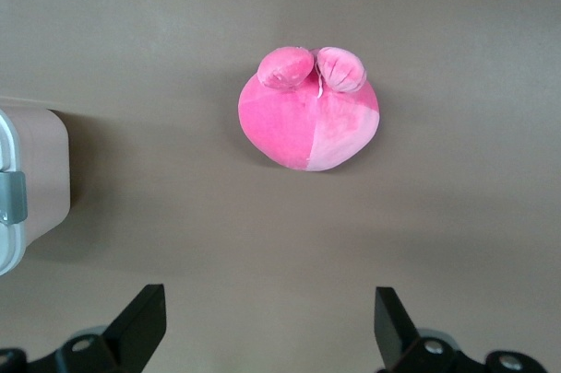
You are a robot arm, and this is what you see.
Q: If the toy were shoved straight away from the lid, which way would it slide in the camera's view, left or right?
A: right
Q: Seen from the camera, does reaching the toy from its left put the hand between the lid and the toy?
A: yes
Q: With y pointing up, when moving the mouse from the toy to the lid, is the vertical offset negative or positive?
A: negative
Q: After mirroring the image left-to-right, which would appear higher, the toy or the lid?
A: the toy
